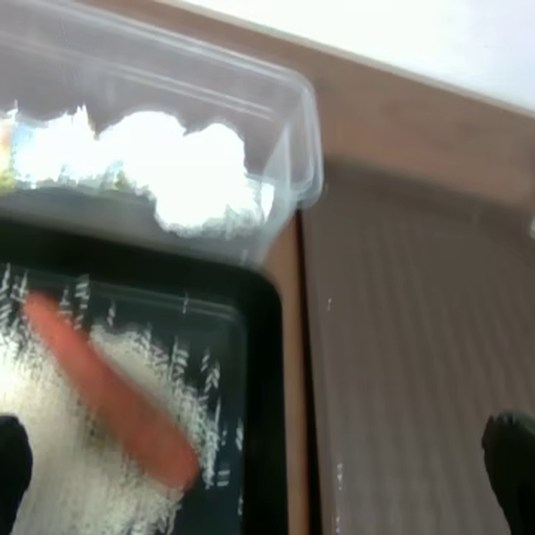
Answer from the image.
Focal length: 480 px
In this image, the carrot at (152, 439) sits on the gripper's left.
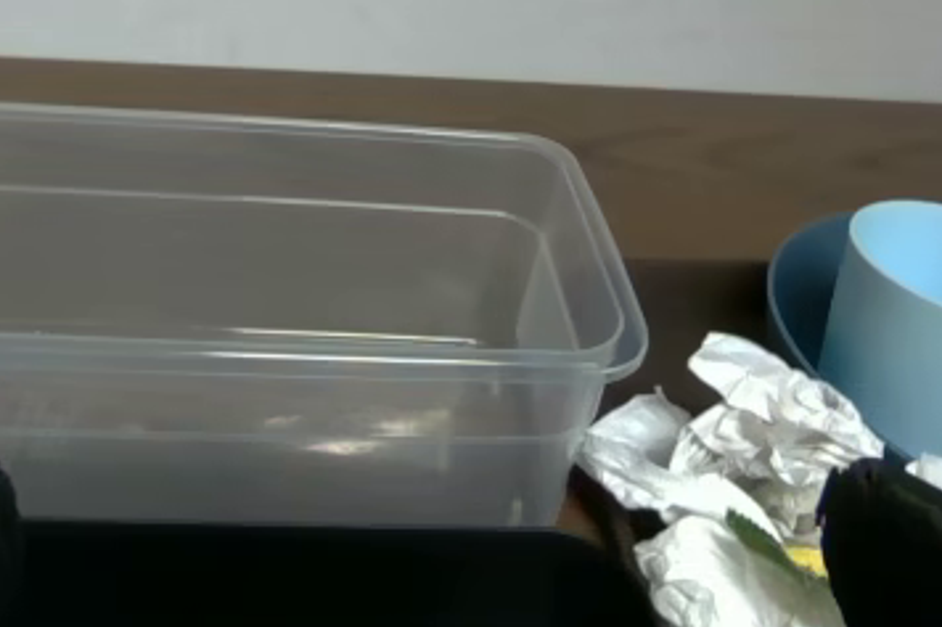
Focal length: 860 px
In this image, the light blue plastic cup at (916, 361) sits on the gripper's right.
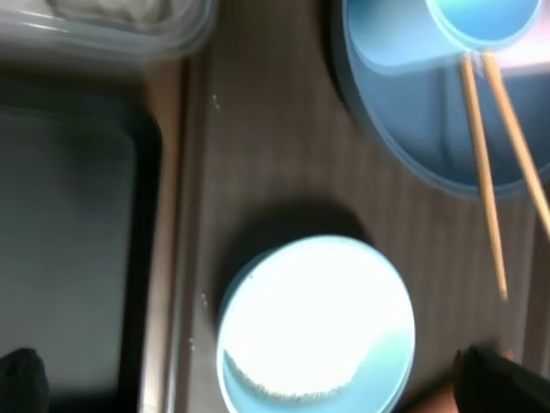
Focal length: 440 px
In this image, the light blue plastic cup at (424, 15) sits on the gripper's right.
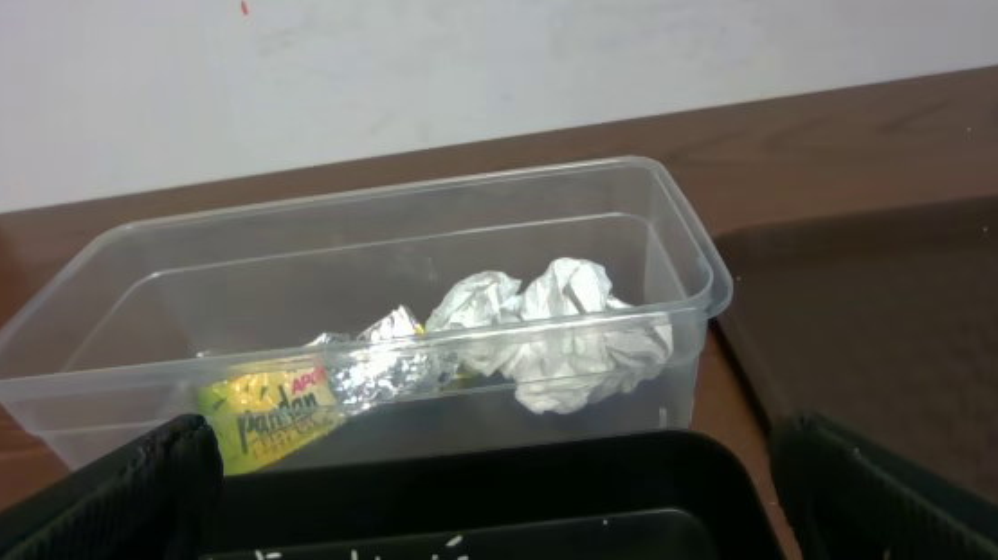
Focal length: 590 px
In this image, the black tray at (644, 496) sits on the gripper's right.
